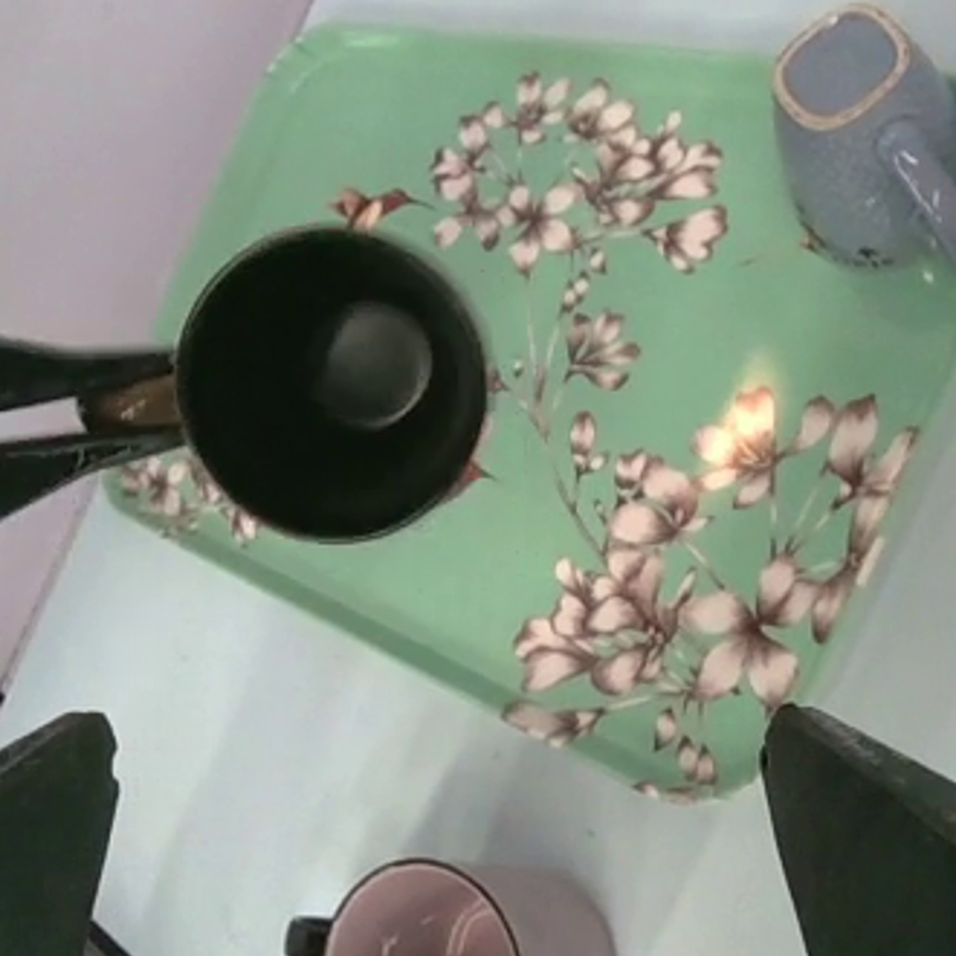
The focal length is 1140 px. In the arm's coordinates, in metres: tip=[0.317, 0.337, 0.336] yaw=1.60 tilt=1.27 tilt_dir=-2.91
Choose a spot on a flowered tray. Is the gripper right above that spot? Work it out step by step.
Flowered tray: pixel (650, 554)
Spot straight below the gripper: (945, 883)
Gap right in the image: about -0.097 m
Gap up in the image: about 0.140 m
Image right, in the arm's axes = (cos(yaw), sin(yaw)) = (cos(1.60), sin(1.60)) = (-0.029, 1.000)
Image up, in the arm's axes = (-sin(yaw), cos(yaw)) = (-1.000, -0.029)
Move = gap right * image right + gap up * image up = -0.097 * (-0.029, 1.000) + 0.140 * (-1.000, -0.029) = (-0.137, -0.101) m
New position = tip + move = (0.317, 0.337) + (-0.137, -0.101) = (0.180, 0.236) m
Length of the move = sqrt((-0.137)^2 + (-0.101)^2) = 0.170 m
Lined up (within 0.02 m)? 0.170 >= 0.02, so no
